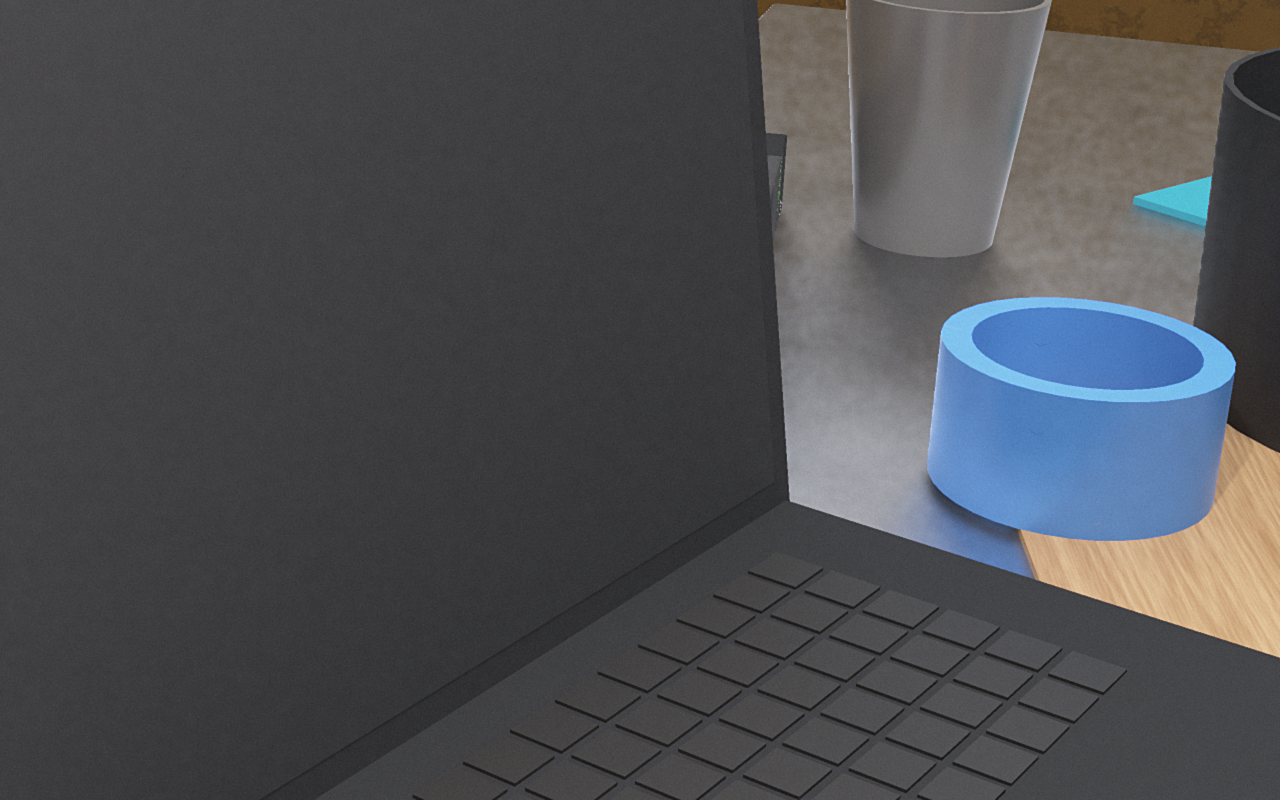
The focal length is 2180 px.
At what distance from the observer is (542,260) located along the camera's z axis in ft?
1.859

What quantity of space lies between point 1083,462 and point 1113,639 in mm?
91

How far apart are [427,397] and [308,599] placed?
6.0 cm

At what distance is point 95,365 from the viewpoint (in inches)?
17.54

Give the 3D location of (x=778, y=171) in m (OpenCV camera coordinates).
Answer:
(0.061, -0.101, 0.961)

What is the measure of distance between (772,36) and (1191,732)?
851 millimetres

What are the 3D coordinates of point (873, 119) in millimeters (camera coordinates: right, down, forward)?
(102, -122, 949)

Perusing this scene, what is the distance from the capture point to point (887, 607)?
0.619 meters

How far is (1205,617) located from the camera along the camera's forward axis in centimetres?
65.1

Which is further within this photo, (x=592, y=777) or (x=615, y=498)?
(x=615, y=498)

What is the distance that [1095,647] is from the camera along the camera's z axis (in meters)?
0.605

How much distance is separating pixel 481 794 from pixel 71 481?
133mm

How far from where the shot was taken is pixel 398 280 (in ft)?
1.708

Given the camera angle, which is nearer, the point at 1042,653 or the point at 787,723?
the point at 787,723

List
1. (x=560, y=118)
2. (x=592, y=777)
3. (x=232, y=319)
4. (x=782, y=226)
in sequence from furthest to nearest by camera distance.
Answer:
(x=782, y=226)
(x=560, y=118)
(x=592, y=777)
(x=232, y=319)

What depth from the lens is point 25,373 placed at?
0.431 m

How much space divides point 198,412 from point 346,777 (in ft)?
0.348

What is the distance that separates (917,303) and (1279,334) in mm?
183

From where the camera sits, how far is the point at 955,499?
0.718 metres

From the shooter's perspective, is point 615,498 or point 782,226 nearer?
point 615,498

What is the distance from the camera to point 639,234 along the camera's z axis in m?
0.602

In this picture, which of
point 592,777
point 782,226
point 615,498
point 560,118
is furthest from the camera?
point 782,226

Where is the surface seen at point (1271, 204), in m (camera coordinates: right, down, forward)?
(0.218, -0.067, 0.753)
